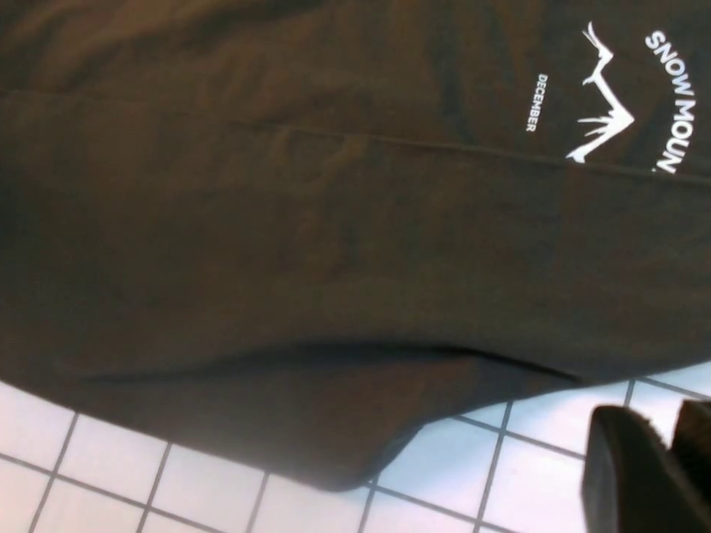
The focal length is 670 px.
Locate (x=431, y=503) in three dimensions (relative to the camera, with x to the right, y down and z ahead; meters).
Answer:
(0.033, 0.104, 0.292)

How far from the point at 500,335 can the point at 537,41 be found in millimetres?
146

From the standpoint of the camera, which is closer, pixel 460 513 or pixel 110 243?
pixel 460 513

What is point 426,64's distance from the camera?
0.332 m

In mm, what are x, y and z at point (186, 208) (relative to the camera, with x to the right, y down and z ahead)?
(-82, -28, 334)

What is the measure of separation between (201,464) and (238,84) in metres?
0.185

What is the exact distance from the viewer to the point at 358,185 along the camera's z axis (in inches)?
12.73

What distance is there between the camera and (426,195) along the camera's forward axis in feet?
1.043

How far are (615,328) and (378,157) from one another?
13.6cm

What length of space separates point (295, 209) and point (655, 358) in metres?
0.178

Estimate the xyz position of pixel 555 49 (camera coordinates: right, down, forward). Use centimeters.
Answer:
(9.8, -10.6, 32.4)

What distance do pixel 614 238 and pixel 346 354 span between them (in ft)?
0.438

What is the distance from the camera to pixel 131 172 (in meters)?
0.343

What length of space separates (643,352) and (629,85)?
12.8 cm

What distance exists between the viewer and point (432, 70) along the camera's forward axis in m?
0.331

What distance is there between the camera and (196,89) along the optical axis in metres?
0.347

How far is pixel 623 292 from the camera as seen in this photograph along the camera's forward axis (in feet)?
0.965

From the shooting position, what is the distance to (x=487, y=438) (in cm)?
29.4

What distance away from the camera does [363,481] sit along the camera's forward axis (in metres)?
0.298

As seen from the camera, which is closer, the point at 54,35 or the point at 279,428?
the point at 279,428

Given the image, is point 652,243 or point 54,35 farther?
point 54,35
